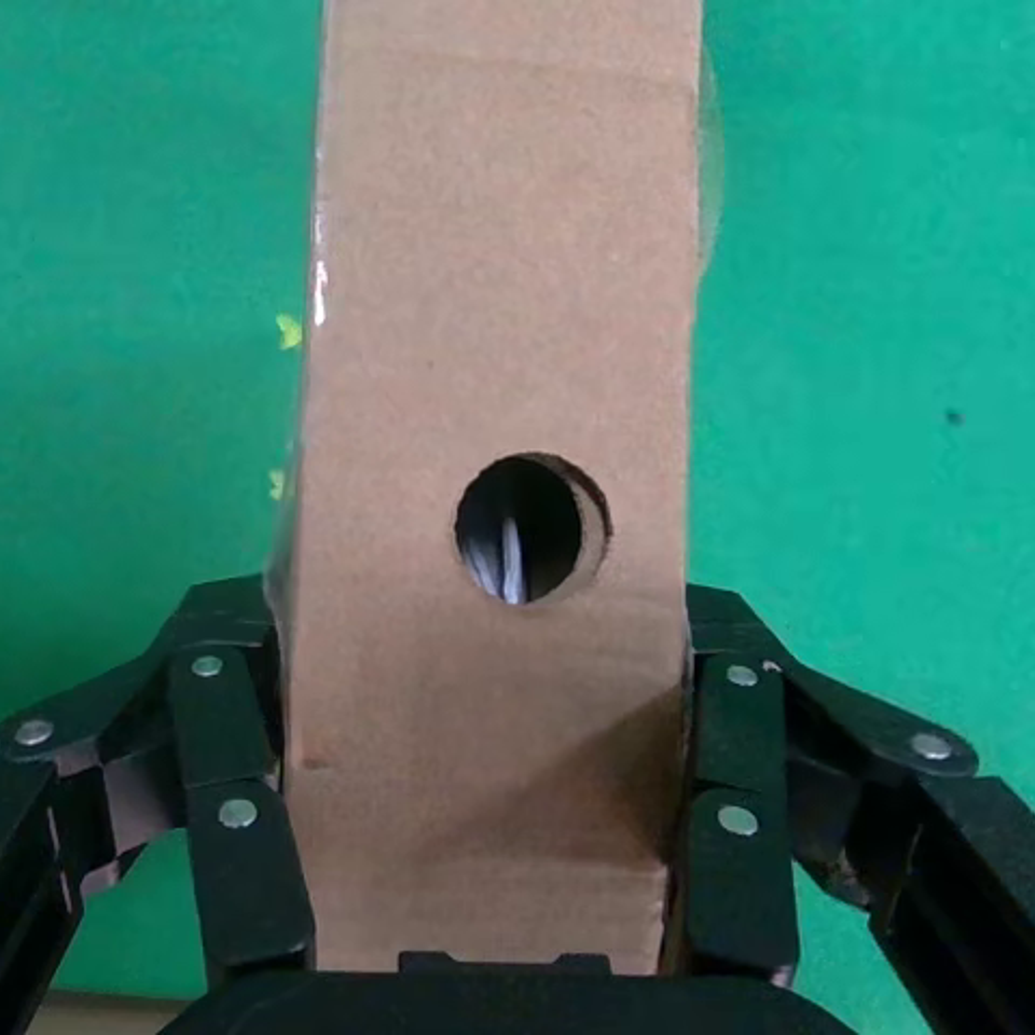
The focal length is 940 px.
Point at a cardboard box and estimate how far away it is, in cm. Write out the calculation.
Pixel: (507, 246)
Endpoints: (298, 477), (686, 489)
Span in the image = √((686 − 298)² + (489 − 477)²) = 388 px
Physical span ≈ 4.9 cm
Distance from the camera = focal length × physical span / span in the image = 940 × 4.9 / 388 = 11.9 cm
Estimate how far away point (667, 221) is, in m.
0.120
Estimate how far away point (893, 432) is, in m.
0.375
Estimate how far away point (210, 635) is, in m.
0.127
